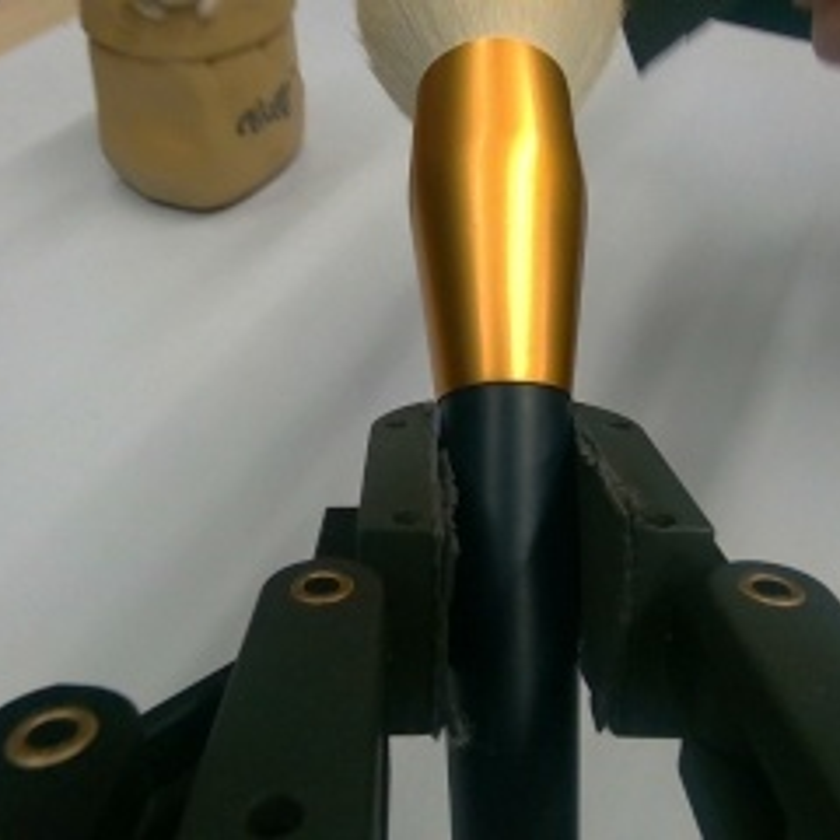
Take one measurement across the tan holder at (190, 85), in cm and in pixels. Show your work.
Real size ≈ 7.5 cm
Opposite edges: (99, 106), (302, 106)
Size in pixels = 302 − 99 = 203 px
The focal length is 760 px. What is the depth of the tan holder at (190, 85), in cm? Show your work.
Depth = focal length × real size ÷ size in pixels = 760 × 7.5 ÷ 203 = 28.1 cm
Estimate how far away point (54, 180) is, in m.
0.310
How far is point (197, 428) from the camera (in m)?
0.235
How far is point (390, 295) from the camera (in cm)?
27.6
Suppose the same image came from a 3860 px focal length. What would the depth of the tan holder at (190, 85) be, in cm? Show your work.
Depth = focal length × real size ÷ size in pixels = 3860 × 7.5 ÷ 203 = 142.6 cm
